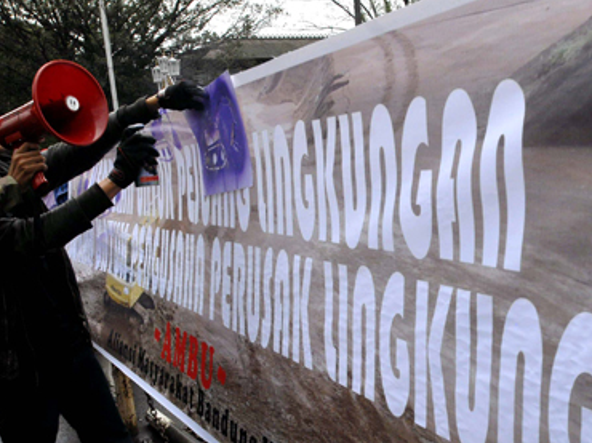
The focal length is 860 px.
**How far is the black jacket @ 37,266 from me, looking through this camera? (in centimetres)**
The depth is 271.9 centimetres.

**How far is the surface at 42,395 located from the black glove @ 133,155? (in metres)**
Around 0.840 metres.

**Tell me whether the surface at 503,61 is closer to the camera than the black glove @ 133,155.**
yes

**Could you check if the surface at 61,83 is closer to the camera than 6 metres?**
yes

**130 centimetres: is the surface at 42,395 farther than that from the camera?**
yes

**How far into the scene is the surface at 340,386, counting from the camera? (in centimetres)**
222.4 centimetres, roughly.

